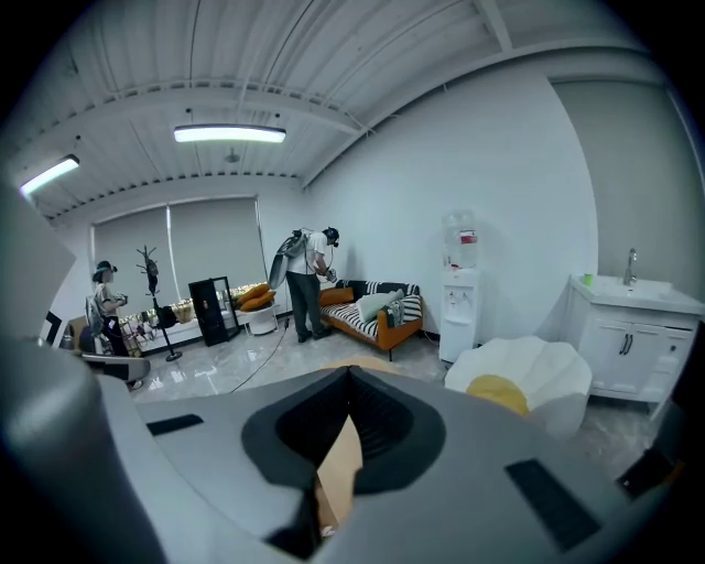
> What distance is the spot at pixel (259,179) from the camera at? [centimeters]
It's roughly 258.1 centimeters from the lens.
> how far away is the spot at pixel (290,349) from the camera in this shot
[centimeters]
Somewhere near 193.6 centimeters.
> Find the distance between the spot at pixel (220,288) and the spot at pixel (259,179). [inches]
Straight line: 83.2 inches.
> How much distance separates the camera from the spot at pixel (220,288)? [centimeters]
Maybe 231.4 centimeters.
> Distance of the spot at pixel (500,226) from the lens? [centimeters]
The camera is 103.7 centimeters from the spot at pixel (500,226).
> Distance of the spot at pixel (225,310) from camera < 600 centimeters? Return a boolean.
True
